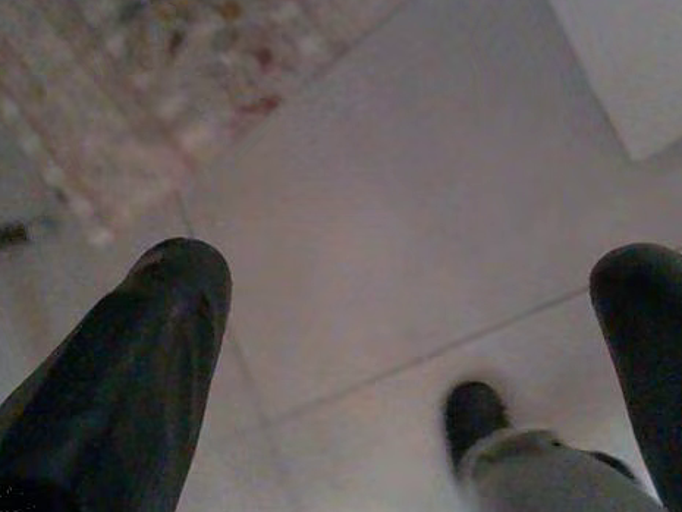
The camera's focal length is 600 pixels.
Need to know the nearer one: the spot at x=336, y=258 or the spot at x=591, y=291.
the spot at x=591, y=291
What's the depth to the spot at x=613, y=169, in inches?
23.8 inches
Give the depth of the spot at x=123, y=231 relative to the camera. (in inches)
26.8 inches
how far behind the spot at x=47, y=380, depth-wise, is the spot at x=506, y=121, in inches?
22.0 inches
